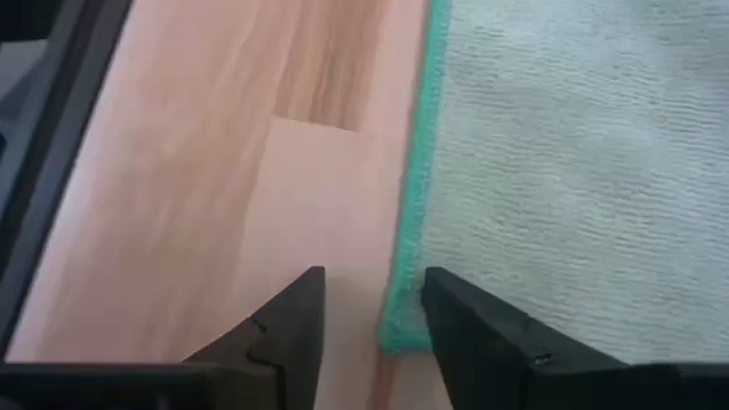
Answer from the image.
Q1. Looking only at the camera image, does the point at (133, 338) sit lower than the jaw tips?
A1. yes

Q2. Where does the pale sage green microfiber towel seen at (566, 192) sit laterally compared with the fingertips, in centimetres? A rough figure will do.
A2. right by 6

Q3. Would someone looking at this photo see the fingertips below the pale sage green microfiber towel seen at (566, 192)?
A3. yes

